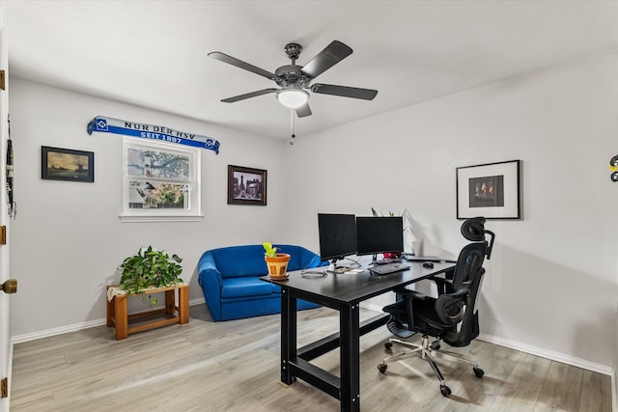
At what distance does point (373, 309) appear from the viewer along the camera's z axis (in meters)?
4.11

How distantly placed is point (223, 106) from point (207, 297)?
2374mm

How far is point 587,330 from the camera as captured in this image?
259cm

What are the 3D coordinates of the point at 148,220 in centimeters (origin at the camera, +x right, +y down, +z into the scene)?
(-207, 19, 391)

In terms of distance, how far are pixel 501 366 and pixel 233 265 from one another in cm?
331

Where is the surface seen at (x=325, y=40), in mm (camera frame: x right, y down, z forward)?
(132, -1298, 2371)

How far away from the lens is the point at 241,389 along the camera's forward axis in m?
2.27

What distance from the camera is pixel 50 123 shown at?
10.7ft

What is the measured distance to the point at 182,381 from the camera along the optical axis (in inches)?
93.1

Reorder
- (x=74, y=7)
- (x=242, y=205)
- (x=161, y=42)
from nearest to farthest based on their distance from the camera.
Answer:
(x=74, y=7), (x=161, y=42), (x=242, y=205)

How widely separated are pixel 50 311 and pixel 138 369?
4.89 feet

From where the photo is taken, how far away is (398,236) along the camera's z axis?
3238 mm

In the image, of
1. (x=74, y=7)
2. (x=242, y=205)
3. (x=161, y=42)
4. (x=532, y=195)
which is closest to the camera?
(x=74, y=7)

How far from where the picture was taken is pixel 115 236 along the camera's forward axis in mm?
3652

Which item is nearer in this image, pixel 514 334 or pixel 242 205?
pixel 514 334

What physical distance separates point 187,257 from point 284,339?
2.49m

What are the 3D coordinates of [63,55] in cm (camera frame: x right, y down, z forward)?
(-213, -130, 263)

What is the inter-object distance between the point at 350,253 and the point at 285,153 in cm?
310

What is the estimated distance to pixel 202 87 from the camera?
3238 mm

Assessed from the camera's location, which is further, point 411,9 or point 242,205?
point 242,205

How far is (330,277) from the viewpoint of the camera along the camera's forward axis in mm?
2479

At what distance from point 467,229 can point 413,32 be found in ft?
5.09

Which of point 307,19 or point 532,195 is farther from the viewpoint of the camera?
point 532,195
